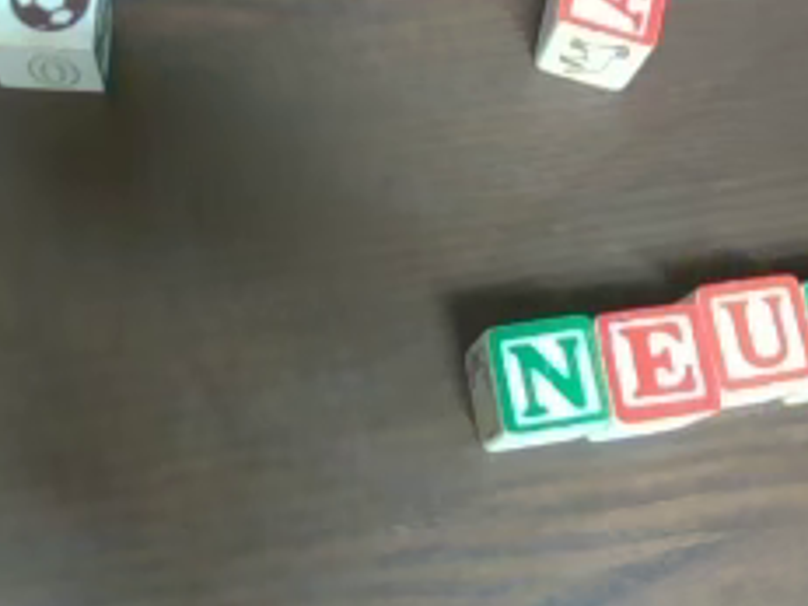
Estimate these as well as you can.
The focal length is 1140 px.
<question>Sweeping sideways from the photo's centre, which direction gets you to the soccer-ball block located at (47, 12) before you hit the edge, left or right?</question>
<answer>left</answer>
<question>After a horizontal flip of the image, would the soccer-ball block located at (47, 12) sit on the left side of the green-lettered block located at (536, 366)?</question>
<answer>no</answer>
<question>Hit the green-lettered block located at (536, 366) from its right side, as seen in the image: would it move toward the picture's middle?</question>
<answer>yes</answer>
